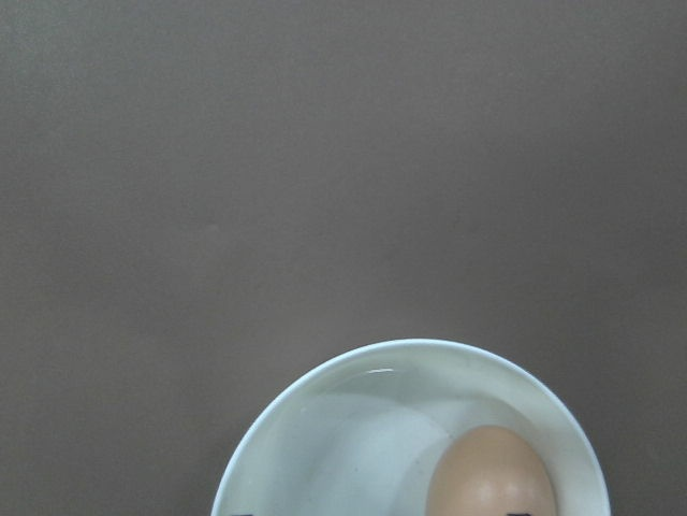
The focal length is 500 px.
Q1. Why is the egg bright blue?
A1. The egg isn't blue; it's light brown.

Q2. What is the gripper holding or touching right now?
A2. It doesn't appear to be holding anything, though small dark tips show at the bottom edge, near the egg and bowl.

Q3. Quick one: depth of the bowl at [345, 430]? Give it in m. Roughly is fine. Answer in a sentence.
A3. In this image, the depth of the bowl at [345, 430] is roughly 0.18 m.

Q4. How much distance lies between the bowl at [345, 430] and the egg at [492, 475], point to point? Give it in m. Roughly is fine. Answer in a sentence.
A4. The vector from the bowl at [345, 430] to the egg at [492, 475] has a length of 0.05 m.

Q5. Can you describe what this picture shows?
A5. A brown egg sits inside a white bowl on a plain grey-brown surface, with the bottom of the bowl cut off by the edge of the photo.

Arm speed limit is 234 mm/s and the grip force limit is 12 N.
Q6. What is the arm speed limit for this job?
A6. 234 mm/s

